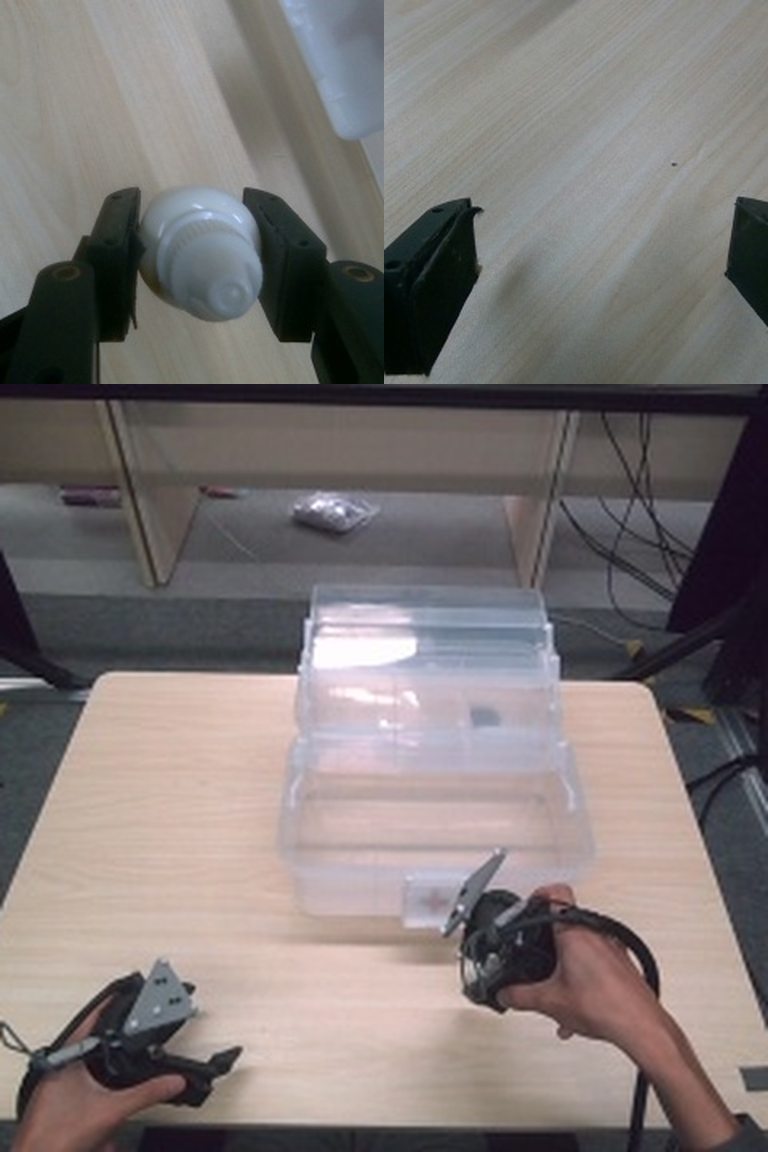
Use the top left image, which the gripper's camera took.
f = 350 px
How far back from the lens is the white tube at 199,247? Measure in inches. Reply in plain English.

It's roughly 2.9 inches from the lens.

Not the length, the width: how wide is the white tube at 199,247? Measure in inches. Reply in plain English.

That'd be about 1.1 inches.

